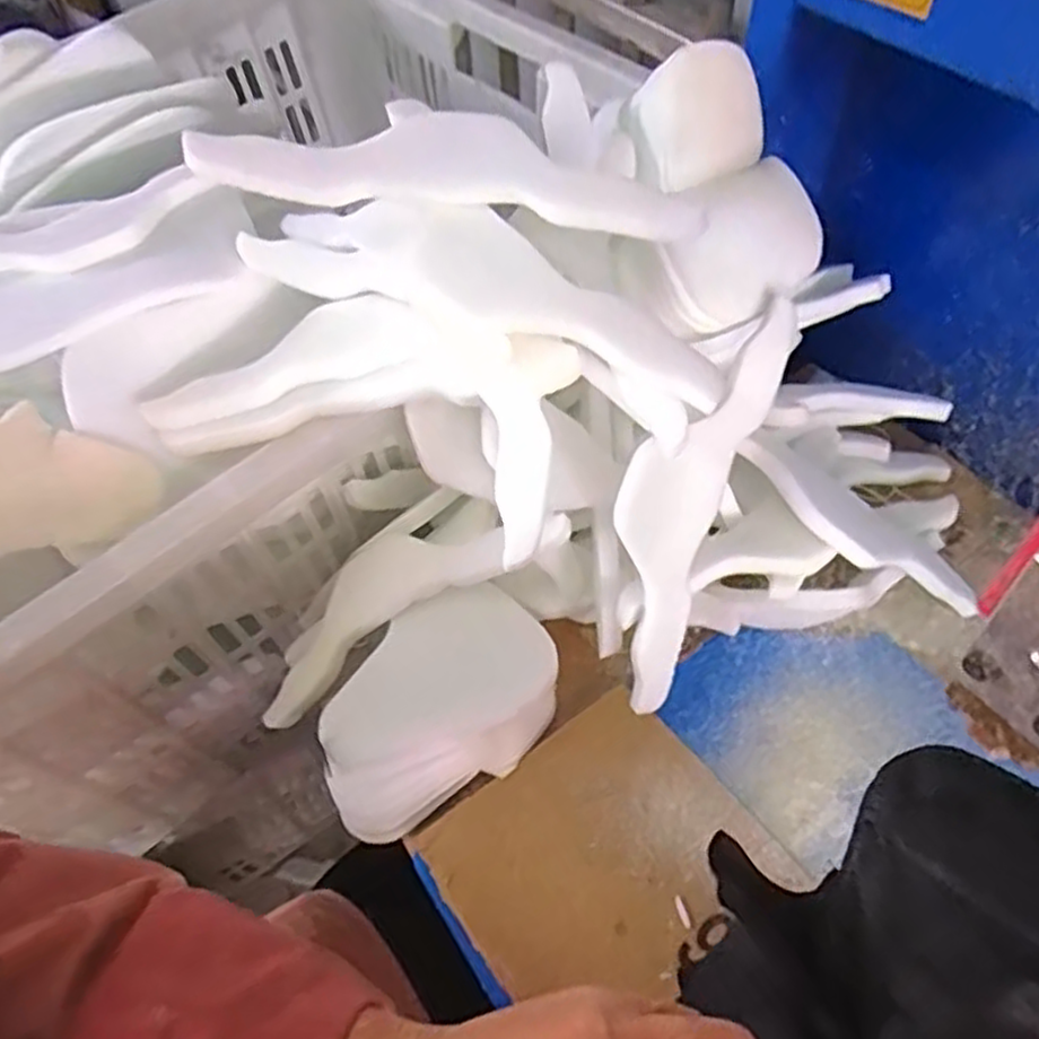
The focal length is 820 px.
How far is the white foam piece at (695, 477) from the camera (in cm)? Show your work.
Endpoints: (785, 299), (634, 710)
Actual size ≈ 24.2 cm
Size in pixels = √((785 - 634)² + (710 - 299)²) = 438 px
Distance from the camera = focal length · actual size / size in pixels = 820 · 24.2 / 438 = 45.3 cm
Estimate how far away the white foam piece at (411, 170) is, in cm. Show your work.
Endpoints: (185, 154), (702, 209)
Actual size ≈ 26.5 cm
Size in pixels = √((702 - 185)² + (209 - 154)²) = 520 px
Distance from the camera = focal length · actual size / size in pixels = 820 · 26.5 / 520 = 41.8 cm
